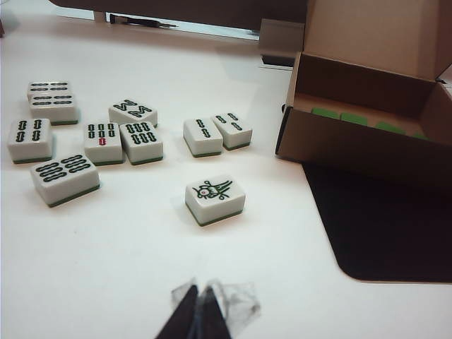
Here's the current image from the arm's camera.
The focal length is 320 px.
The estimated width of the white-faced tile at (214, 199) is 0.05 m.
